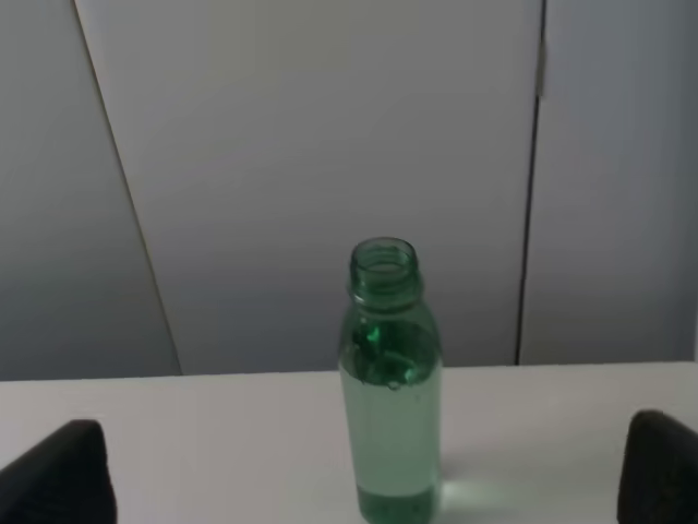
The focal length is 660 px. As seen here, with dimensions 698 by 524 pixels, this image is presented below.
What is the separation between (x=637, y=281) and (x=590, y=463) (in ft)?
0.957

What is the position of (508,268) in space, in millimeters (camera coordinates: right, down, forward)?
(180, 5, 761)

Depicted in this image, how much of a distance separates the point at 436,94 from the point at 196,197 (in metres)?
0.280

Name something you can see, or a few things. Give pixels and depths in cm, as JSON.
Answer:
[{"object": "bottle", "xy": [389, 386], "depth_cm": 38.7}]

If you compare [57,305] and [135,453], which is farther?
[57,305]

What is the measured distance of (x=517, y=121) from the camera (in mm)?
669

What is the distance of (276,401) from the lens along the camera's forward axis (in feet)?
2.010

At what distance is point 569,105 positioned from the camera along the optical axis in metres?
0.656

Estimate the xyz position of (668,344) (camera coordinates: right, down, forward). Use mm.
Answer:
(381, 98, 809)

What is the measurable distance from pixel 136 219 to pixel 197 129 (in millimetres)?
138

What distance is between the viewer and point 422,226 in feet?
2.423

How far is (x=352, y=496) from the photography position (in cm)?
52.0

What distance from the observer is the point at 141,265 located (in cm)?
78.2

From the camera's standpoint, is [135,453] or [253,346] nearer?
[135,453]

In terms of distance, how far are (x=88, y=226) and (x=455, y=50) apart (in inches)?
17.41

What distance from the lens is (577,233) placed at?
28.83 inches

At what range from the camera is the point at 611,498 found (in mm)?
513
